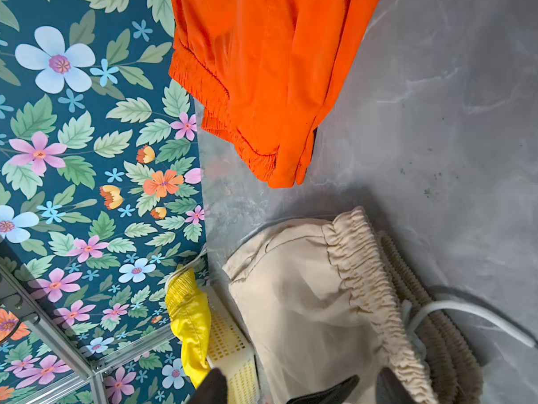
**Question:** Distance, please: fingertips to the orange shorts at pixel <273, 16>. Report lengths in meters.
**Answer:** About 0.222 m.

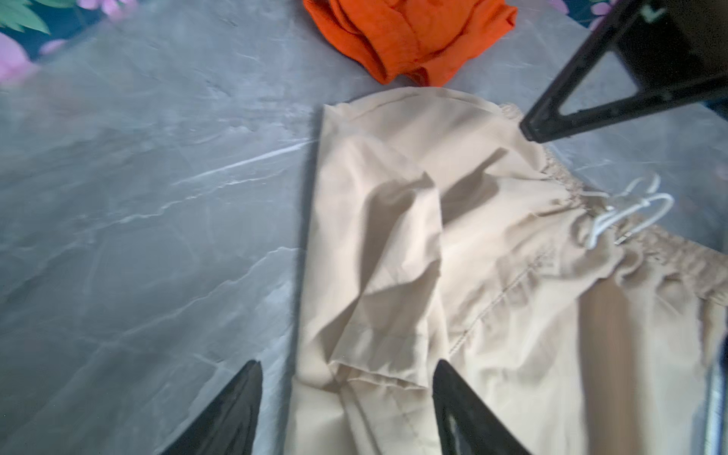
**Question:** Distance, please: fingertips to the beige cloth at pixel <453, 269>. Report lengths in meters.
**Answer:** About 0.179 m.

